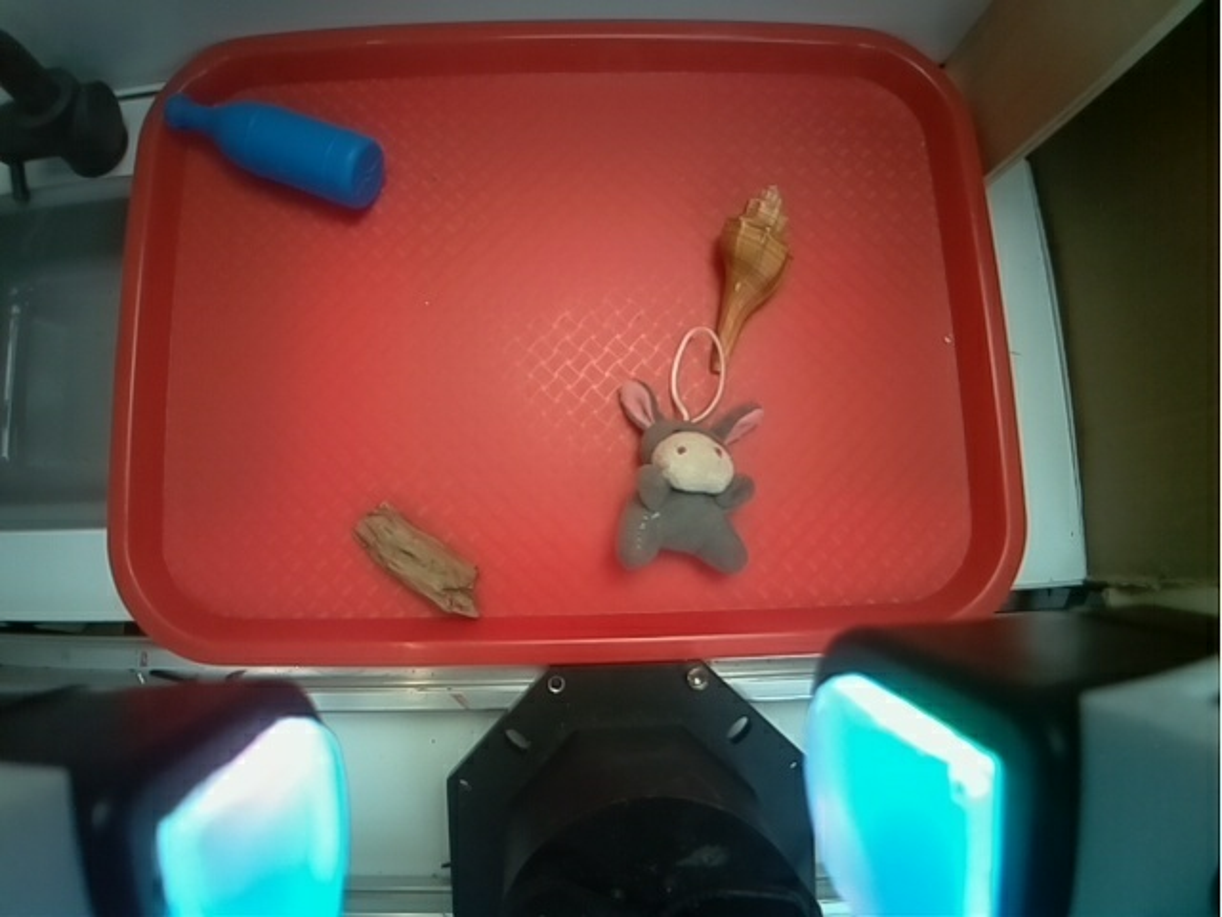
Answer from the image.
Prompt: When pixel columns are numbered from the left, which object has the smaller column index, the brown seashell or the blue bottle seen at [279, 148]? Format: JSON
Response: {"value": "the blue bottle"}

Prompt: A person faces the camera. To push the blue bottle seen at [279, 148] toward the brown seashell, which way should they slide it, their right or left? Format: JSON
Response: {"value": "left"}

